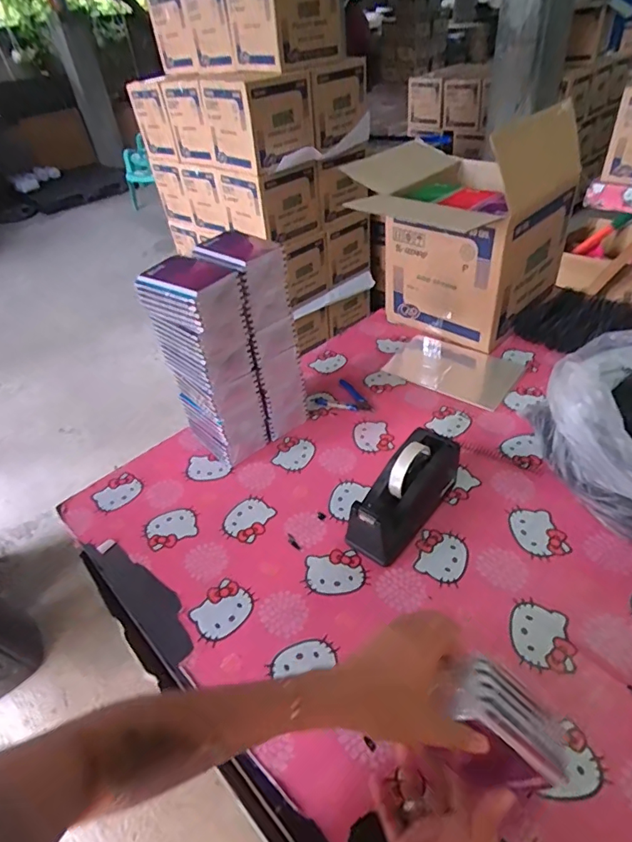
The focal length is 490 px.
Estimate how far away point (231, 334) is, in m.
0.764
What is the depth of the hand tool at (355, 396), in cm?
97.0
